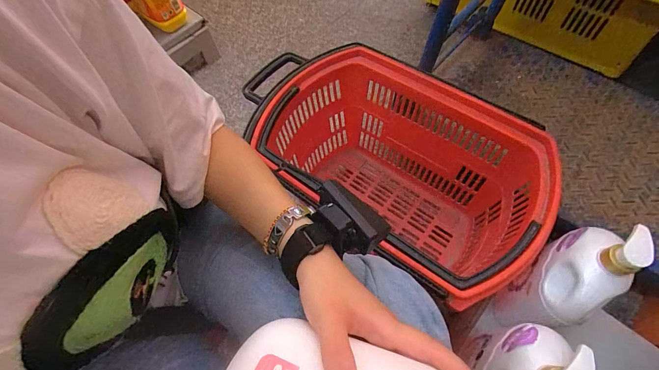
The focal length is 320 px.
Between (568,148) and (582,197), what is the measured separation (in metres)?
0.134

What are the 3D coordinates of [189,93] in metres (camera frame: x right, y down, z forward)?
(-0.128, -0.083, 0.291)

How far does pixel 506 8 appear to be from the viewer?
3.404 feet

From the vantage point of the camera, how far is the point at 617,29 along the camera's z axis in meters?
0.910

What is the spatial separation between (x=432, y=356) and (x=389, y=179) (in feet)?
2.243

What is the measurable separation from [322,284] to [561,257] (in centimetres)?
39.3

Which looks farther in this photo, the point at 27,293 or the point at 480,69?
the point at 480,69

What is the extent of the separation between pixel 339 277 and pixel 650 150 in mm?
915

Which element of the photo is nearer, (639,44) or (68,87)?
(68,87)

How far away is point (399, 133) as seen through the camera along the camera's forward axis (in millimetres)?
759

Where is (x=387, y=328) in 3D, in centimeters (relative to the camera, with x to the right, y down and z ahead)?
(3.9, 9.6, 21.4)

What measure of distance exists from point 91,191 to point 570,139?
3.070ft

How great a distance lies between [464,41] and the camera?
936 millimetres

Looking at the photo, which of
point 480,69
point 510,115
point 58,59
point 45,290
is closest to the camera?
point 58,59

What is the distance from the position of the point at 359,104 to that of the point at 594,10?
0.774 m

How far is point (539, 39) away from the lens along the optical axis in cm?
105.4

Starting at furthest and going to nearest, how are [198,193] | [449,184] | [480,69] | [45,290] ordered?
[480,69] → [449,184] → [198,193] → [45,290]

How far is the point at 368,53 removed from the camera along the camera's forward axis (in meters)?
0.660

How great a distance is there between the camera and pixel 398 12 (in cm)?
132.4

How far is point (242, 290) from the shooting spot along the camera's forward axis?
321 mm

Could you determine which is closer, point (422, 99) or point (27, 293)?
point (27, 293)

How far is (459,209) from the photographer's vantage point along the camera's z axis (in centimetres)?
78.6

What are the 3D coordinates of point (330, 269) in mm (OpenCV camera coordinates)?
(1, 66, 249)
